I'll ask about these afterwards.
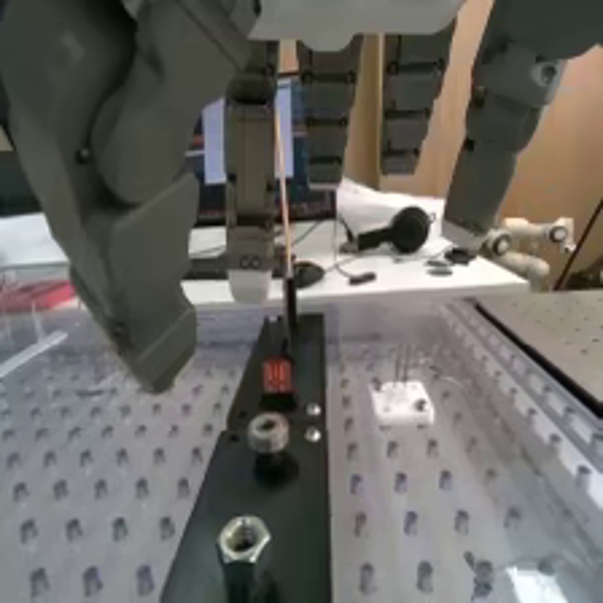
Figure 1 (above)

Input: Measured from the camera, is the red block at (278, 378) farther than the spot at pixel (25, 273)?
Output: no
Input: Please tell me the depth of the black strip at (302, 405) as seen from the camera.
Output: about 10.0 inches
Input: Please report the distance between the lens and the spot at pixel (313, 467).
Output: about 8.0 inches
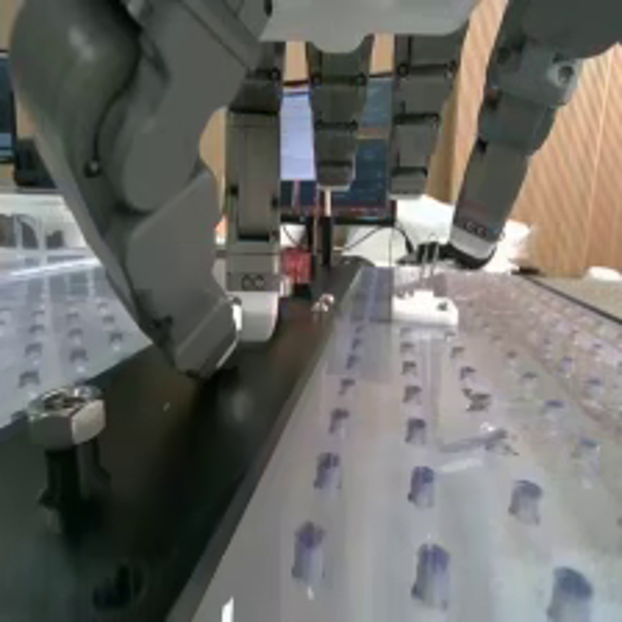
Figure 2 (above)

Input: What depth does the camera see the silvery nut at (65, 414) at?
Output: about 2.9 inches
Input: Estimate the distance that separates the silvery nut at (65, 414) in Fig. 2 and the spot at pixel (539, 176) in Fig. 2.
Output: about 108.5 inches
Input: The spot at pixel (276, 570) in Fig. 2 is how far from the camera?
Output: about 2.8 inches
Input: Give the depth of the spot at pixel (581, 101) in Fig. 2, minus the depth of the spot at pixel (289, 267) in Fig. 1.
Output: 73.9 inches
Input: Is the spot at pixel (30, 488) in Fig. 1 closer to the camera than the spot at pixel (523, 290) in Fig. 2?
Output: yes
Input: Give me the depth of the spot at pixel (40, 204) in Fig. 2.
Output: about 44.2 inches
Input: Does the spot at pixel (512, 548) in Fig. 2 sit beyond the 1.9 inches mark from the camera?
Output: yes
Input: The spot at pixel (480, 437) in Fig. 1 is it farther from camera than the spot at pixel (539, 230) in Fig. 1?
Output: no
